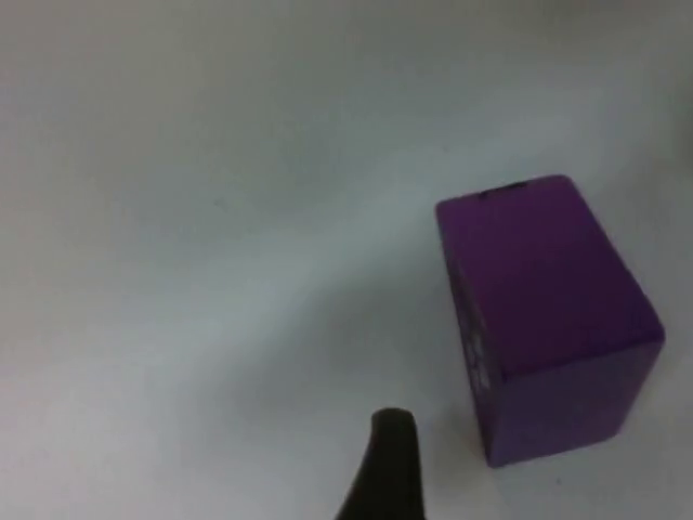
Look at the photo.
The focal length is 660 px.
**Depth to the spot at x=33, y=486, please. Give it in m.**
Around 0.142 m.

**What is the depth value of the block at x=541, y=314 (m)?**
Around 0.121 m.

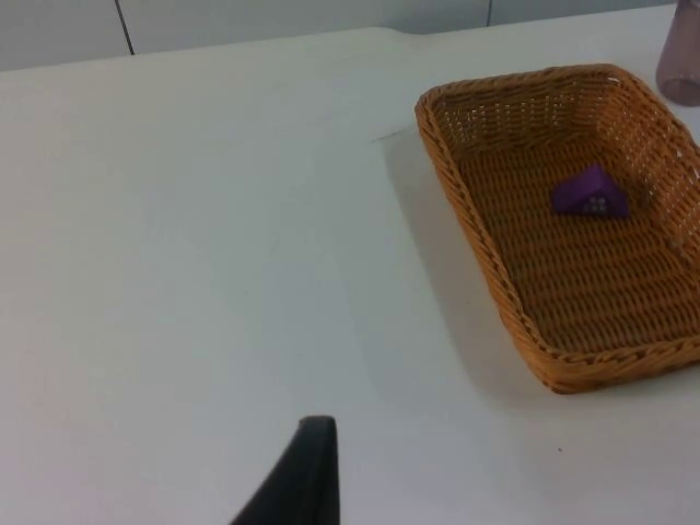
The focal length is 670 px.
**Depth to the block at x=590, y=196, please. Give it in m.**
Around 0.544 m.

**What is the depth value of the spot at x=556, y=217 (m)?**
Around 0.561 m.

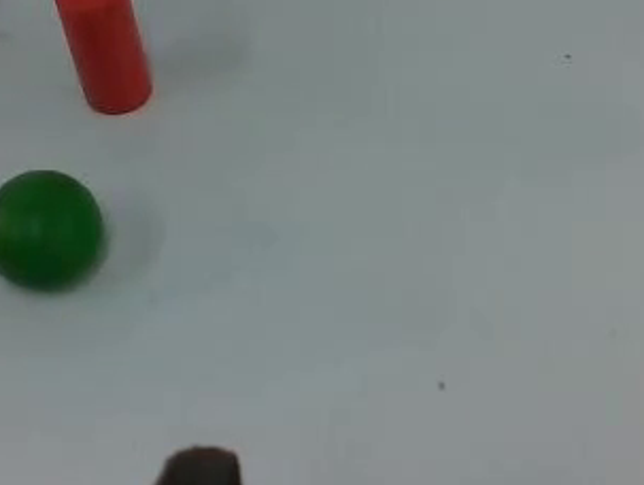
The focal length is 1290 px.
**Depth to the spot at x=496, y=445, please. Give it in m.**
Around 0.437 m.

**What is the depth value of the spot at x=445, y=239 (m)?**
Around 0.492 m.

